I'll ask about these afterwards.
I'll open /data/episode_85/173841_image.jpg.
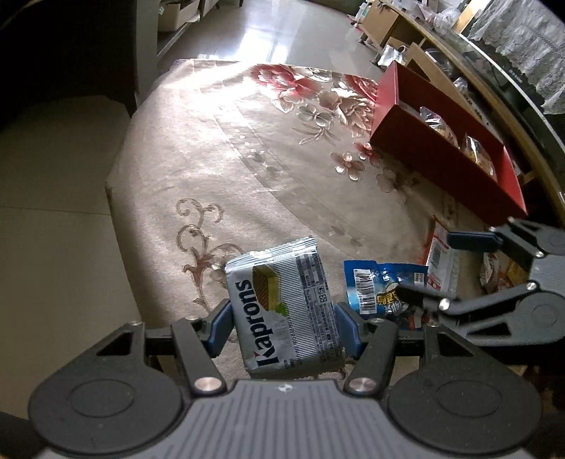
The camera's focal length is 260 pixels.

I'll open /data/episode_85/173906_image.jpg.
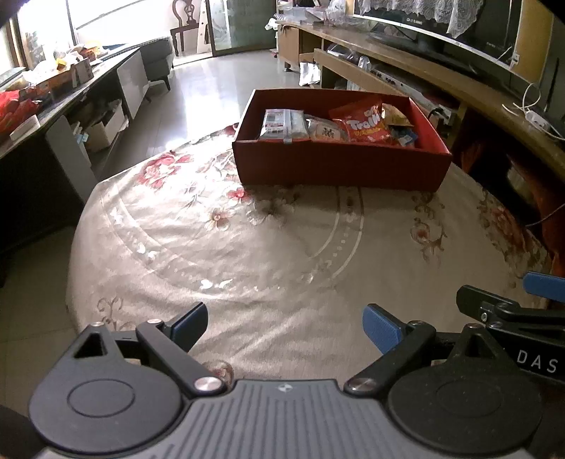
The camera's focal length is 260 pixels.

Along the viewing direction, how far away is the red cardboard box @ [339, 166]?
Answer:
0.309 meters
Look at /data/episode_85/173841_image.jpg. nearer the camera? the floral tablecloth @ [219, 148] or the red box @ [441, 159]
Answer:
the floral tablecloth
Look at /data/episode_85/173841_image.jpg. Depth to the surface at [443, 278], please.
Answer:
0.252 meters
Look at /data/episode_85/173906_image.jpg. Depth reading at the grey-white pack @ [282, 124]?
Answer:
0.311 meters
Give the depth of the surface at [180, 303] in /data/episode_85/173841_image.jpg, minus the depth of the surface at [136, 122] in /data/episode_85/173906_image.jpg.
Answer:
-0.978 meters
